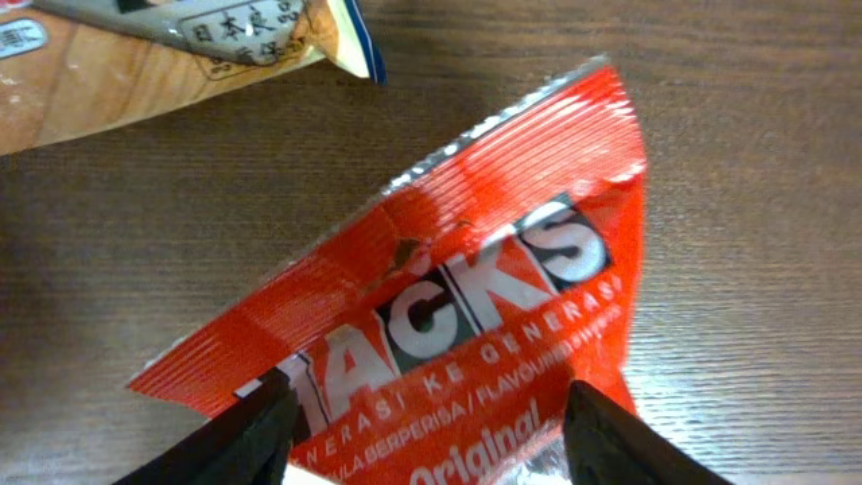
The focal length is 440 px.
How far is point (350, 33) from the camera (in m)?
0.11
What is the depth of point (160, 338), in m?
0.13
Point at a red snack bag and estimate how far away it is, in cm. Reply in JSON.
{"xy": [433, 325], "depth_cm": 9.1}
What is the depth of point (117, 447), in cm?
13.0
